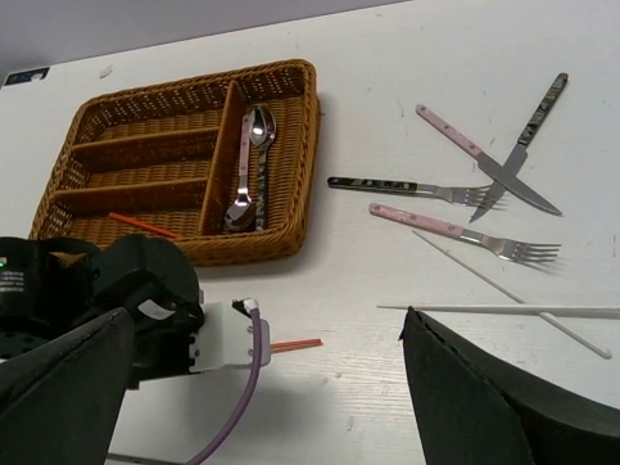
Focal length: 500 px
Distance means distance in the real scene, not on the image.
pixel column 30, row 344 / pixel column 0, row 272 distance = 2.1 in
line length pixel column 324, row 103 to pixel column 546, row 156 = 12.1 in
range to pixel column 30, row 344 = 12.9 in
